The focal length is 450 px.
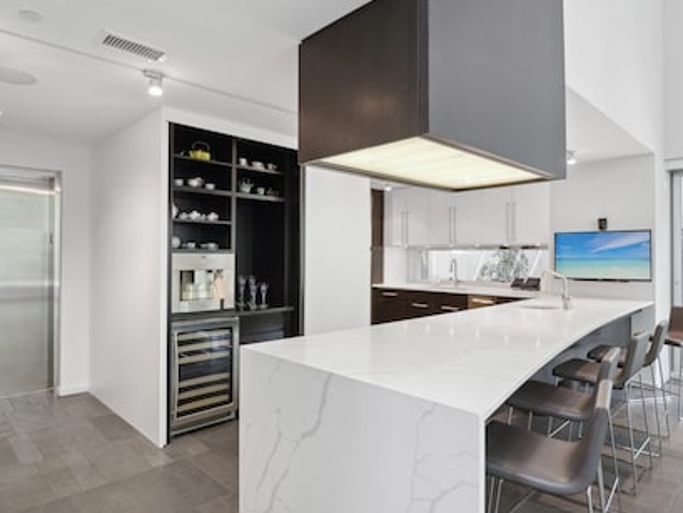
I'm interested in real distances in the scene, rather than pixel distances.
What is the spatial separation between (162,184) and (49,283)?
6.41 ft

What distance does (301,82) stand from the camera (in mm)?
2167

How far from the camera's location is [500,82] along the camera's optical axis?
2.09m

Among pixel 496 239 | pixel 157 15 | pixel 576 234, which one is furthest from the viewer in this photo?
pixel 496 239

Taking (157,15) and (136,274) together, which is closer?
(157,15)

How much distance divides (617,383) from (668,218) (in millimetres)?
3120

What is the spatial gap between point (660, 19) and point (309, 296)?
4.60 metres

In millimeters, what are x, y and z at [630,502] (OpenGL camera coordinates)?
(1511, -1291, -2505)

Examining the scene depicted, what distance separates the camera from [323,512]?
1777 millimetres

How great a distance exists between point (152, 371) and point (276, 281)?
1323mm

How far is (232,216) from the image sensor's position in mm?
3520

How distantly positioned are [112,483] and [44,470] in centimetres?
50

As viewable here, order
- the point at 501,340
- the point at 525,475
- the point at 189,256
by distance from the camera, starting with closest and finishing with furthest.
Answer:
the point at 525,475 → the point at 501,340 → the point at 189,256

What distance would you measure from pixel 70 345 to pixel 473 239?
4796 mm

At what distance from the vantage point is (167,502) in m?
2.35

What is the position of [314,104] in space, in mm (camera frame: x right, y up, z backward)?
(-132, 718, -2118)

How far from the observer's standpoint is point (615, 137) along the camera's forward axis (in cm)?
385

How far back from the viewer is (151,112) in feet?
10.5

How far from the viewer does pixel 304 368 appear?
1857 millimetres

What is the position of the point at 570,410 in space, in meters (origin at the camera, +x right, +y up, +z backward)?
(1.05, -0.71, -2.17)

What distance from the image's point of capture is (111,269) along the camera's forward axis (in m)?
3.74

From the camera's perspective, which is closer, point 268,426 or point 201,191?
point 268,426
